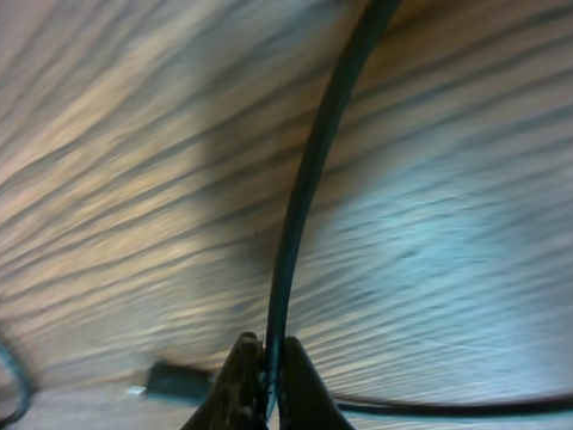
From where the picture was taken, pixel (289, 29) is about 7.3cm away.
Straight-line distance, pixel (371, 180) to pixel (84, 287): 10.4cm.
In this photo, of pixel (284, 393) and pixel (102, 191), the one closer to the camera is pixel (284, 393).
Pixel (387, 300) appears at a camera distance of 10.8cm.
